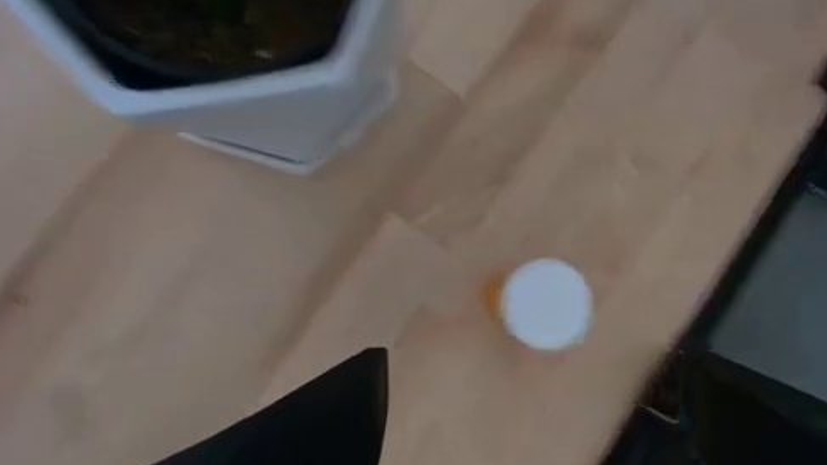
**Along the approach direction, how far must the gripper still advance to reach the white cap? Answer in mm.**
159 millimeters

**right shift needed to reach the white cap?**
Yes

